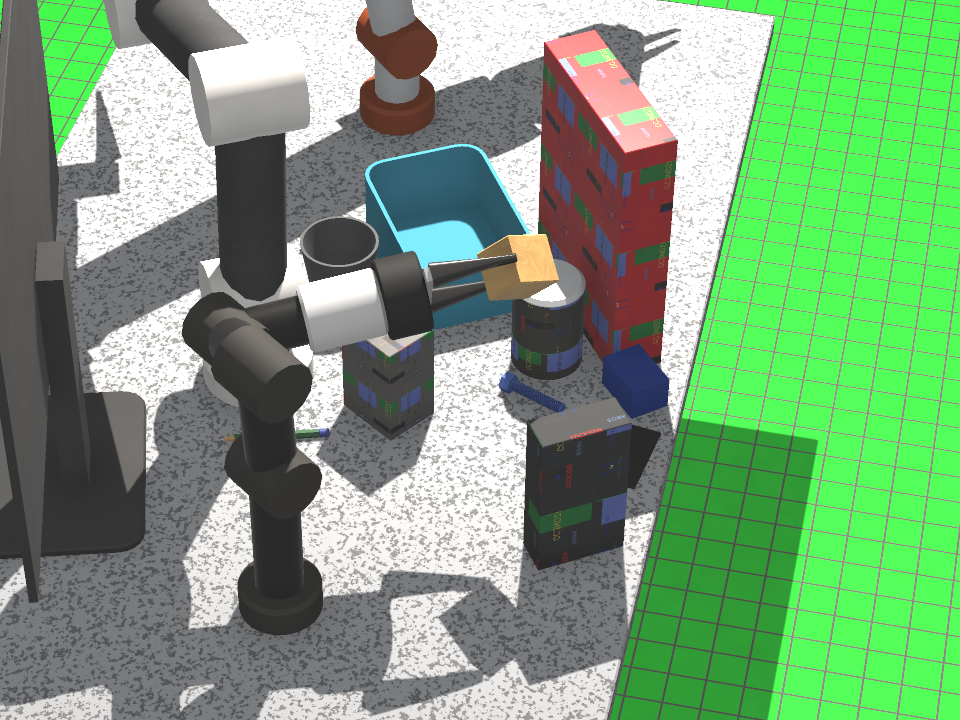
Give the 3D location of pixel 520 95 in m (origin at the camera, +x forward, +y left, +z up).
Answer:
(3.087, -0.047, 0.309)

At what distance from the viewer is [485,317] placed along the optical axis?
2.80m

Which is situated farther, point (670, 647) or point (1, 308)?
point (670, 647)

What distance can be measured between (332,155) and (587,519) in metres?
0.68

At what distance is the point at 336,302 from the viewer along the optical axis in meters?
2.41

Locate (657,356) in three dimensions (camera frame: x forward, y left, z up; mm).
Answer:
(2743, -184, 4)

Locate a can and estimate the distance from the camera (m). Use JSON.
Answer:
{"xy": [550, 327], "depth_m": 2.674}

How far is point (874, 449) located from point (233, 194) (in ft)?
4.55

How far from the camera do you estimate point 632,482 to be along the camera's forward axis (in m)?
2.62

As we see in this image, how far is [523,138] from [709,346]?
2.730ft

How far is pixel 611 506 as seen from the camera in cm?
251.3

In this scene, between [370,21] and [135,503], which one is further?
[370,21]

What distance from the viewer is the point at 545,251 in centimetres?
245.4

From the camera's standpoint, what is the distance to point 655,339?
2724 millimetres

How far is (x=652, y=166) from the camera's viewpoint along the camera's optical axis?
256.1cm

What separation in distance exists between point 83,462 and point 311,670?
0.33 m

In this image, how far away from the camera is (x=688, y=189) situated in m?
2.96

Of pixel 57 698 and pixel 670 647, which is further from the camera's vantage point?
pixel 670 647
